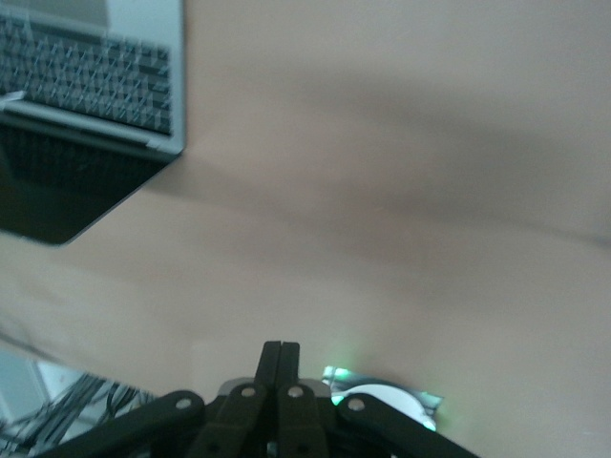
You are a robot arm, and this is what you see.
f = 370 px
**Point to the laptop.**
(94, 75)

